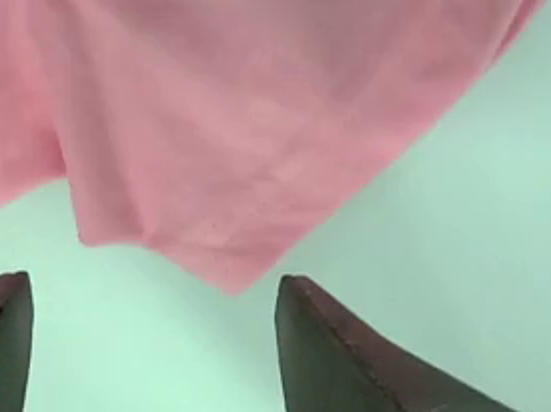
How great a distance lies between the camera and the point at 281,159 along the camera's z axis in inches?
7.70

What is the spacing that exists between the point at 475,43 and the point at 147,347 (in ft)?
0.478

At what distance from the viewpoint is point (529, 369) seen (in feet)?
0.801

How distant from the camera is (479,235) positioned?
21.8cm

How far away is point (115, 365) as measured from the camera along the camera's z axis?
10.59 inches

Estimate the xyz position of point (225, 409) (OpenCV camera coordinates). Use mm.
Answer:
(-19, 72, 275)

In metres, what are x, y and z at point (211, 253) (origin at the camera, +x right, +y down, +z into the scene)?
(-0.019, 0.013, 0.223)

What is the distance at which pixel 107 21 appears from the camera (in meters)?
0.177

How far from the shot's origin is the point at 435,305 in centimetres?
23.4

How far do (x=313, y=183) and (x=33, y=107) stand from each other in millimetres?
74

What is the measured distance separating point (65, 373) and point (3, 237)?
63 mm

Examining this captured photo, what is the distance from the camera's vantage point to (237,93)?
0.184 m

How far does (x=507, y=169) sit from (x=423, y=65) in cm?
4.2

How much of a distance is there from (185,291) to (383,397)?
0.158m

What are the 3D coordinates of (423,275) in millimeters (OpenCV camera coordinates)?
(40, 20, 228)

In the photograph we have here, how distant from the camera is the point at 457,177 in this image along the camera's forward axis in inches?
8.19

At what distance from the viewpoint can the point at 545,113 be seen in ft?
0.641

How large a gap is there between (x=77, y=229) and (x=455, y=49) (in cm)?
10.8
